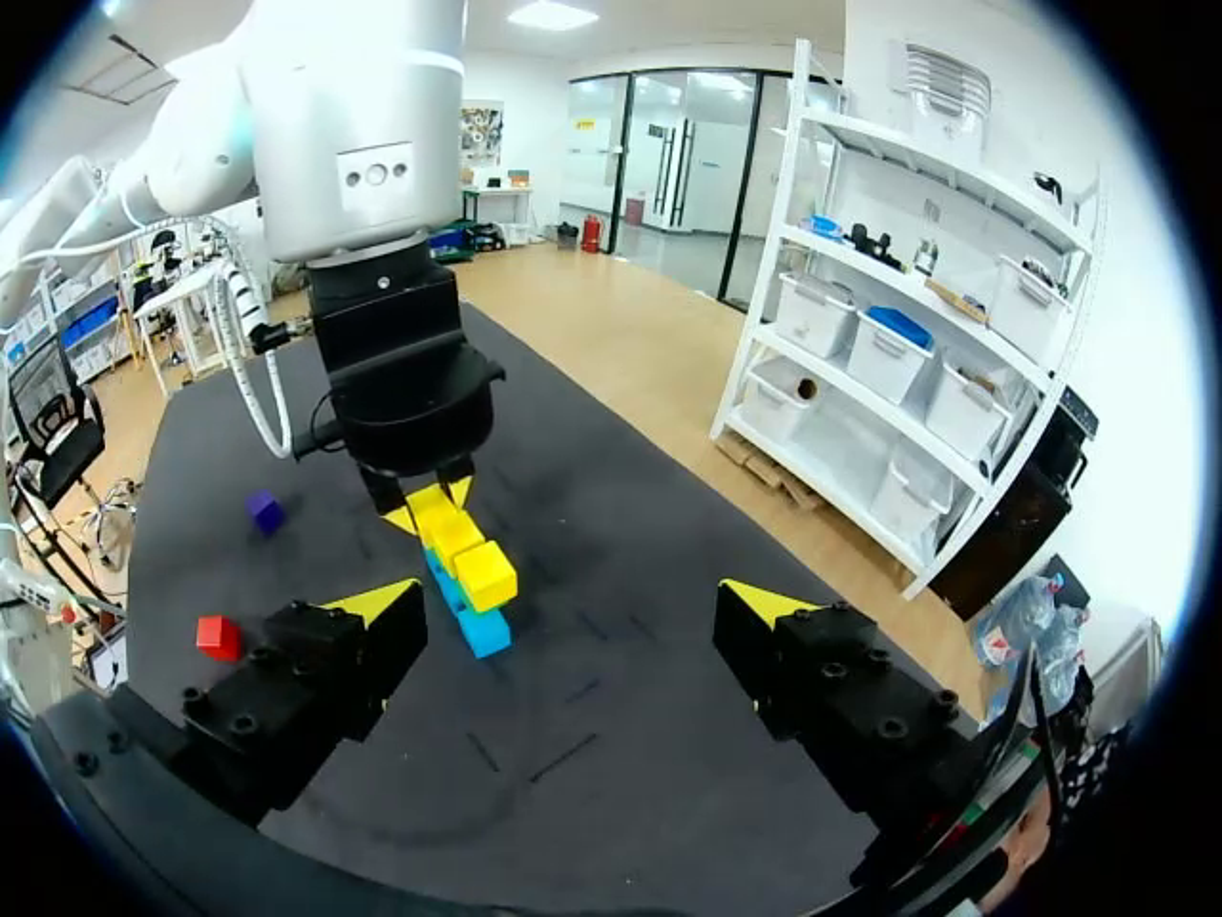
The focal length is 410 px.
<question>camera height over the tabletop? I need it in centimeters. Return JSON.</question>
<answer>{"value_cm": 30.9}</answer>
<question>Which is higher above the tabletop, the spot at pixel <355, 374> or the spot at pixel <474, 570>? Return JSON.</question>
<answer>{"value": "spot at pixel <355, 374>"}</answer>
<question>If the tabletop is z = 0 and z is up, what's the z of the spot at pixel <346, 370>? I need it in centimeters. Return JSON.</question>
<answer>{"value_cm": 22.6}</answer>
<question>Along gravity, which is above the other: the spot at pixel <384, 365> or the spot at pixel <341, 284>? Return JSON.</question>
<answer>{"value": "spot at pixel <341, 284>"}</answer>
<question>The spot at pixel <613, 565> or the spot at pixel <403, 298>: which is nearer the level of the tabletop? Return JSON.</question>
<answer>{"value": "spot at pixel <613, 565>"}</answer>
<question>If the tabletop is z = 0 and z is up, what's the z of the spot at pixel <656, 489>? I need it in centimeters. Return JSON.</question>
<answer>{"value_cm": 0.0}</answer>
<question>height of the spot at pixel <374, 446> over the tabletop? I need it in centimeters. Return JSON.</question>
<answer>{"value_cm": 20.9}</answer>
